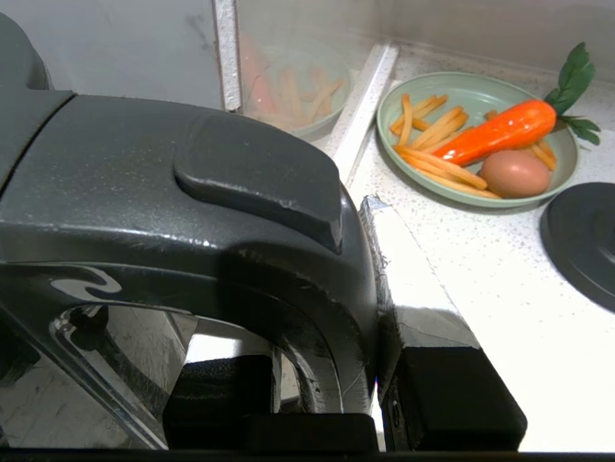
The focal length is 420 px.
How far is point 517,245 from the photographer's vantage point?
1.250ft

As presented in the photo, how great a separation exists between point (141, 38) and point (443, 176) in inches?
13.24

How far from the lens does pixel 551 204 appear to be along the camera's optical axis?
39.3 cm

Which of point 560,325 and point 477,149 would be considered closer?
point 560,325

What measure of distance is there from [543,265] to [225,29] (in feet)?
1.14

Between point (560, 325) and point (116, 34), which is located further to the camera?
point (560, 325)

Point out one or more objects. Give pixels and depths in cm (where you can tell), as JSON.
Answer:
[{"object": "egg", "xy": [515, 173], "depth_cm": 38.5}, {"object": "handle", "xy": [313, 321]}]

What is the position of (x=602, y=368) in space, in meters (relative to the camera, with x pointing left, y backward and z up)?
(-0.215, -0.317, -0.101)

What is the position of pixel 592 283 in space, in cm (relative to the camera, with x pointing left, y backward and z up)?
(-22.7, -34.7, -4.2)

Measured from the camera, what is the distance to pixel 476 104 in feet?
1.57

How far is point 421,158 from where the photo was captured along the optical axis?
1.343ft

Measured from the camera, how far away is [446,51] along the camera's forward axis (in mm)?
491

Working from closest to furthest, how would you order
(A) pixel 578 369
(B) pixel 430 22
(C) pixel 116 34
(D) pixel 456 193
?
(C) pixel 116 34, (A) pixel 578 369, (D) pixel 456 193, (B) pixel 430 22

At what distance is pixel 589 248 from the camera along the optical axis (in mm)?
363

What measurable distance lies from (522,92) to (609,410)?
33.0 cm

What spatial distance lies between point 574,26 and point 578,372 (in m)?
0.34

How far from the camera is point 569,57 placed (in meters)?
0.43

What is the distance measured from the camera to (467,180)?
1.308 ft
